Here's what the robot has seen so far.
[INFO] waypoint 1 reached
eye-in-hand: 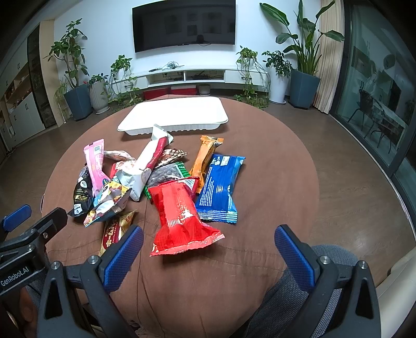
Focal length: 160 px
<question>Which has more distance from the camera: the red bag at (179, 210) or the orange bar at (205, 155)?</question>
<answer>The orange bar.</answer>
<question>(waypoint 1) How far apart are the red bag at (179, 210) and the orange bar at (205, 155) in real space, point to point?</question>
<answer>Roughly 10.9 cm.</answer>
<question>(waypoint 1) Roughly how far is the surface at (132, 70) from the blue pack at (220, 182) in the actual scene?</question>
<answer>Roughly 230.1 cm.</answer>
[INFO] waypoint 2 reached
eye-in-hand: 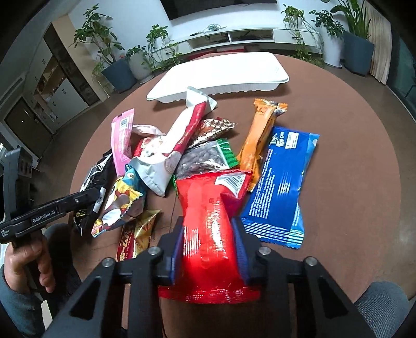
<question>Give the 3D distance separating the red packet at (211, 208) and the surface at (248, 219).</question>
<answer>Roughly 4.2 cm.</answer>
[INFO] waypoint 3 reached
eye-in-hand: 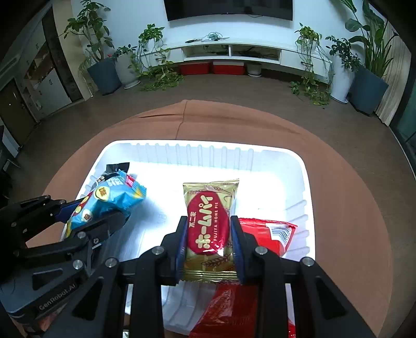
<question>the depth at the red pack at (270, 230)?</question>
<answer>Roughly 12.2 cm.</answer>
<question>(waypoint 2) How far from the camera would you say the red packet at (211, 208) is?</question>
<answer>Roughly 10.3 cm.</answer>
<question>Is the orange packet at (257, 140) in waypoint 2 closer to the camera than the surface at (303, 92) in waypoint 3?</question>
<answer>Yes.</answer>
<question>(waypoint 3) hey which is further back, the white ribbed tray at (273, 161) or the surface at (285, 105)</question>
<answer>The surface at (285, 105).</answer>
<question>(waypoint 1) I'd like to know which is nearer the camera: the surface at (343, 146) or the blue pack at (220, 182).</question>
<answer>The blue pack at (220, 182).</answer>
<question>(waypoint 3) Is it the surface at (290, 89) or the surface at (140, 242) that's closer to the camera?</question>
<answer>The surface at (140, 242).</answer>
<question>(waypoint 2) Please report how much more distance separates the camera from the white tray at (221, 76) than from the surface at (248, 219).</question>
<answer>Roughly 15.8 cm.</answer>
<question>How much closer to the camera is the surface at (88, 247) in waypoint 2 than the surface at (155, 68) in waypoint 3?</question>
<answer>119.7 cm.</answer>
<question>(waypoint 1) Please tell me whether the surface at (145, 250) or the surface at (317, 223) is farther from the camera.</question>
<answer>The surface at (317, 223).</answer>
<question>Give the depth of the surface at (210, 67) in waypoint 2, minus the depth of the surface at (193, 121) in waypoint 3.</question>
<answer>6.7 cm.</answer>
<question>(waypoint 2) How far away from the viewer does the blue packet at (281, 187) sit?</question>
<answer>Roughly 12.1 cm.</answer>
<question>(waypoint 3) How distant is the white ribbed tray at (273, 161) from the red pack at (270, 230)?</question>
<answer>Roughly 8.2 cm.</answer>
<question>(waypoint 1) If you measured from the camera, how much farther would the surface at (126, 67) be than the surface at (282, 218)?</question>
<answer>Roughly 124.7 cm.</answer>
